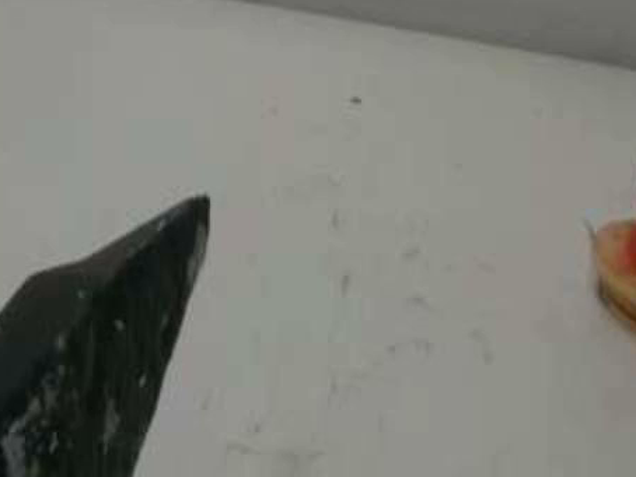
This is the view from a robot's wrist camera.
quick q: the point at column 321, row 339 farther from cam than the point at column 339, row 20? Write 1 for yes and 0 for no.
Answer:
0
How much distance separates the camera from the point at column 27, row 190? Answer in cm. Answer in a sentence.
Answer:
I'd estimate 32.5 cm.
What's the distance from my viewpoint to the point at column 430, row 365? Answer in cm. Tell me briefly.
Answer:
About 23.8 cm from the camera.
